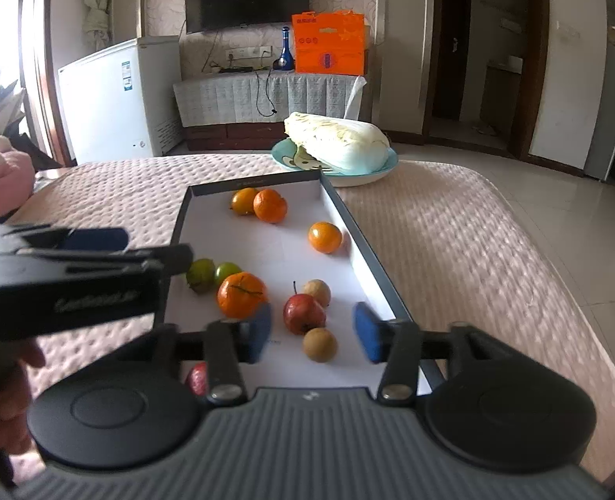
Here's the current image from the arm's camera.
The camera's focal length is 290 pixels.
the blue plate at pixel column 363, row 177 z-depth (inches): 15.4
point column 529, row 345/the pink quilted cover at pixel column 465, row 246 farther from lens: pink quilted cover at pixel column 465, row 246
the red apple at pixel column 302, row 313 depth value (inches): 8.2
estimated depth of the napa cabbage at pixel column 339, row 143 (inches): 15.4
